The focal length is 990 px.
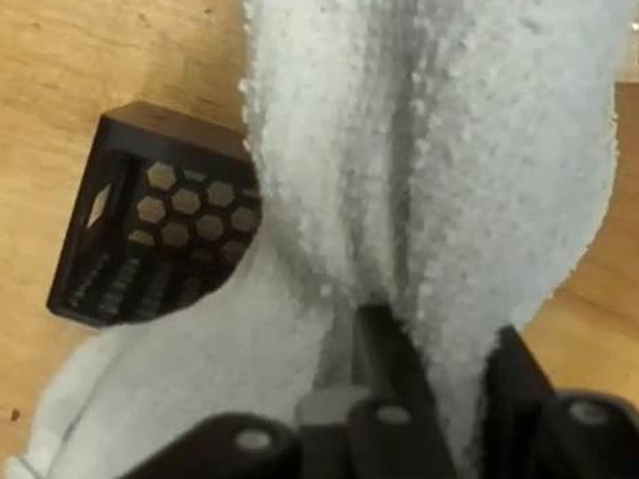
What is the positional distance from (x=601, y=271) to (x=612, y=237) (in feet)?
0.059

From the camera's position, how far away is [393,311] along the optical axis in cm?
16.4

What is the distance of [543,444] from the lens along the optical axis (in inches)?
5.01

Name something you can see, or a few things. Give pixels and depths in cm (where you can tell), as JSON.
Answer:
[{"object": "towel", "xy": [455, 4]}, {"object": "box", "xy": [161, 130], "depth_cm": 36.3}]

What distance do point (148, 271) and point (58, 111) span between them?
14.4 centimetres

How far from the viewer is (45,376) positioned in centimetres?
50.6

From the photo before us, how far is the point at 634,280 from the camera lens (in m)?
0.519

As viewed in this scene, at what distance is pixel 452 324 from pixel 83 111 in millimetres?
362

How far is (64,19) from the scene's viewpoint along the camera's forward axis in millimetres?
476

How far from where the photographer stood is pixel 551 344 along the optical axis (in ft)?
1.713

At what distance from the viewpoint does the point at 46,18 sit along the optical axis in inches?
18.70

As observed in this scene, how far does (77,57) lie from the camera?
1.572 feet

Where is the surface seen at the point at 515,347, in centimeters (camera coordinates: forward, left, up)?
(15.4, -3.0, -1.6)

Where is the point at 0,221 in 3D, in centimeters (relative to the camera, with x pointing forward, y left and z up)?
(49.1, 16.1, 0.9)
